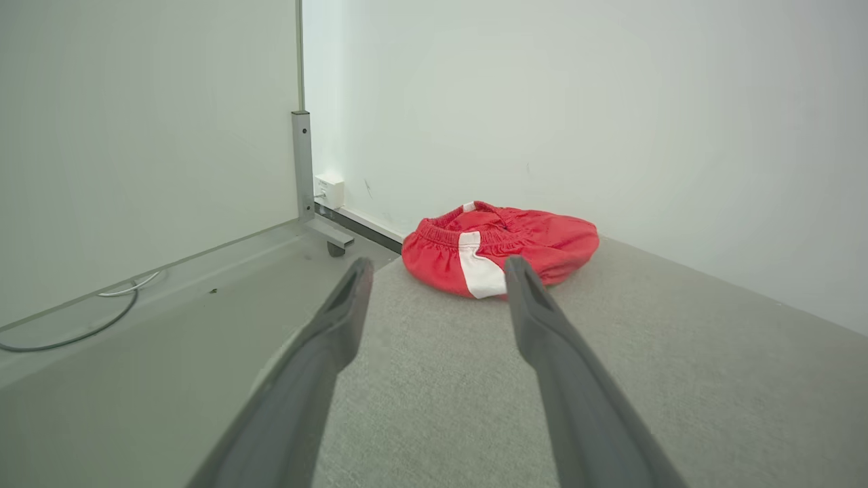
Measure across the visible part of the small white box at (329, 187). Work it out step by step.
Physical size ≈ 10.4 cm
Endpoints: (329, 174), (329, 207)
Size in pixels = 207 - 174 = 33 px
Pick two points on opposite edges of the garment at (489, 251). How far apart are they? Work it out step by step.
Physical size ≈ 19.5 cm
Endpoints: (406, 238), (581, 266)
Size in pixels = √((581 - 406)² + (266 - 238)²) = 177 px
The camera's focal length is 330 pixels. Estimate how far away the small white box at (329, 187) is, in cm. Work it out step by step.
Distance from the camera = focal length · physical size / size in pixels = 330 · 10.4 / 33 = 104.0 cm
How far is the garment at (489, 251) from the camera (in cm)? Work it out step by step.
Distance from the camera = focal length · physical size / size in pixels = 330 · 19.5 / 177 = 36.4 cm
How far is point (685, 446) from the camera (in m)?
0.226
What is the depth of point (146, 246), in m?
0.684
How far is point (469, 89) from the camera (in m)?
0.727
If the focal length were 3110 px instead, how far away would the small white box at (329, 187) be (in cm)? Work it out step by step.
Distance from the camera = focal length · physical size / size in pixels = 3110 · 10.4 / 33 = 980.1 cm
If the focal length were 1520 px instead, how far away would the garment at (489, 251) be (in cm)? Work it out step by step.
Distance from the camera = focal length · physical size / size in pixels = 1520 · 19.5 / 177 = 167.5 cm
